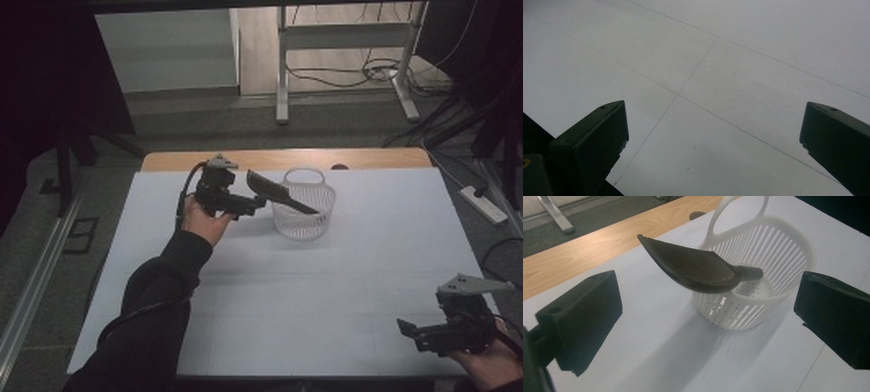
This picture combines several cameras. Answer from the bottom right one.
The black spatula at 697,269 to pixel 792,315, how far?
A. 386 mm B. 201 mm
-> B
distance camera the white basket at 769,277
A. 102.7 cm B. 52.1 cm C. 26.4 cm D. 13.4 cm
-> C
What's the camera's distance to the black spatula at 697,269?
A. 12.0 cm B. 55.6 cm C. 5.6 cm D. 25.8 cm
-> A
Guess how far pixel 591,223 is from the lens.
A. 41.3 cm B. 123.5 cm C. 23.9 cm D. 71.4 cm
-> B
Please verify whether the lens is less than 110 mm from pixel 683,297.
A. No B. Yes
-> A
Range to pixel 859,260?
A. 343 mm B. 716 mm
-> A
